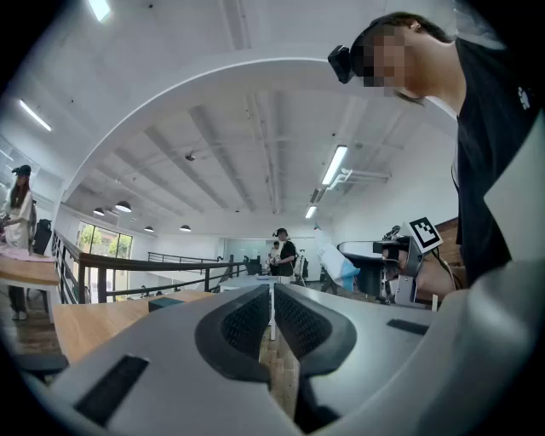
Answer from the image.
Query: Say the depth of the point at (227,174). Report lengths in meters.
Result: 3.779
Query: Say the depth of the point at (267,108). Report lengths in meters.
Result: 1.824
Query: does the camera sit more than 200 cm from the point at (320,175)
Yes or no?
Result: Yes
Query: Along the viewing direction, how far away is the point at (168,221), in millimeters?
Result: 6524
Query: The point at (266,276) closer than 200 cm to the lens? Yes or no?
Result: No
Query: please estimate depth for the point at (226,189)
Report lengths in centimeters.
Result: 506.4
